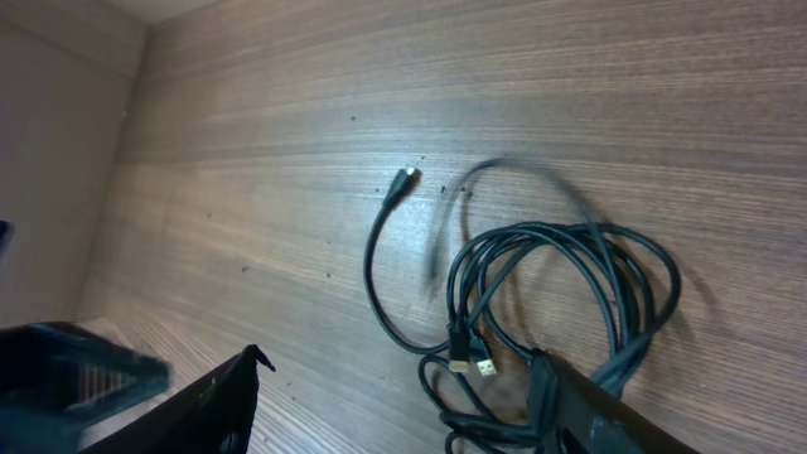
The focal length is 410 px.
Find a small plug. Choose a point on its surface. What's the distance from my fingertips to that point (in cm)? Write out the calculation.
Where the fingertips would meet: pixel (398, 376), depth ~ 9.5 cm
Small plug: pixel (405, 180), depth ~ 38.7 cm
Forward = object depth - fingertip depth = 38.7 - 9.5 = 29.2 cm
Right of the fingertips ~ 0.6 cm
Down from the fingertips ~ -7.7 cm
Total distance = sqrt(forward**2 + right**2 + down**2) = sqrt(29.2**2 + 0.6**2 + (-7.7)**2) = 30.2 cm
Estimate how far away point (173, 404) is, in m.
0.068
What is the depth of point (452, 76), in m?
0.378
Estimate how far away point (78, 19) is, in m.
0.704
